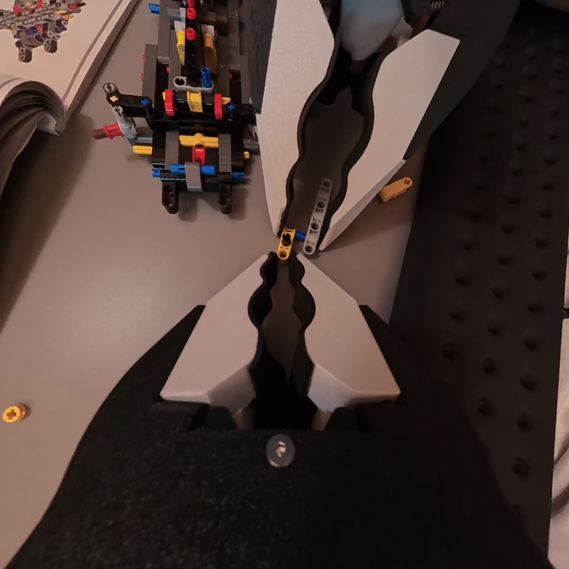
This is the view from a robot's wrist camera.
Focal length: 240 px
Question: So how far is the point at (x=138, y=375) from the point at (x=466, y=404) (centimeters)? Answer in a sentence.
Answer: In the real scene, the point at (x=138, y=375) and the point at (x=466, y=404) are separated by 15.1 centimeters, point to point.

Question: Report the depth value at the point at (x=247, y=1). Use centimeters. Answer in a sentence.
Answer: From the viewpoint of this photo, the point at (x=247, y=1) is 8.9 centimeters away.

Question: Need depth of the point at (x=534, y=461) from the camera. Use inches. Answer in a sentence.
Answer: The z-distance from the camera to the point at (x=534, y=461) is 4.8 inches.

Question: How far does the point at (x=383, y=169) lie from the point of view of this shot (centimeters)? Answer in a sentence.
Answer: The point at (x=383, y=169) sits 11.5 centimeters from the camera.

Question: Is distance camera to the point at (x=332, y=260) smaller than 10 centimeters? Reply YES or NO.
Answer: NO

